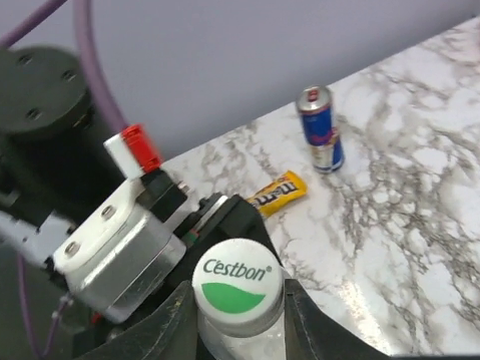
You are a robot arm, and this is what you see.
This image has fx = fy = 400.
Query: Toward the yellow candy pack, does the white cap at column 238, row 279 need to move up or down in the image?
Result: up
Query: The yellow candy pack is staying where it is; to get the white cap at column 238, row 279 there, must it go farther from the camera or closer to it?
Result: farther
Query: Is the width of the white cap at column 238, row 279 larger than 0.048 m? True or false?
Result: false
